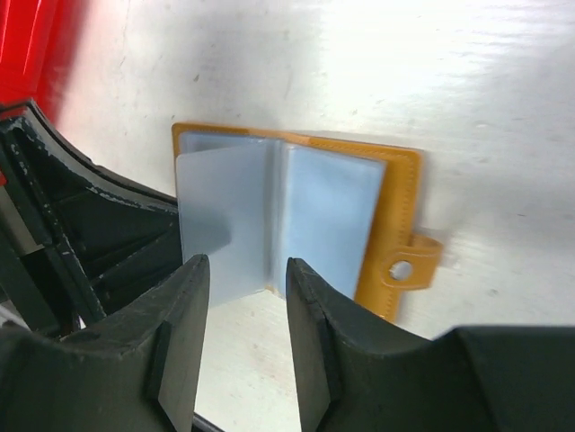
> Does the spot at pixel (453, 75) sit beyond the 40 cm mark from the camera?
no
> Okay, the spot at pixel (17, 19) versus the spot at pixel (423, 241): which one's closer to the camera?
the spot at pixel (423, 241)
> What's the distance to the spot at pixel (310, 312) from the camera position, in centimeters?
9.0 cm
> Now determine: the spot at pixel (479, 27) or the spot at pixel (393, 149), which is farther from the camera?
the spot at pixel (393, 149)
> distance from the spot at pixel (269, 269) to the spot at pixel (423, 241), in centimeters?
9.0 cm
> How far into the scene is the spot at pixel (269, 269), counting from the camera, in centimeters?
23.8 cm
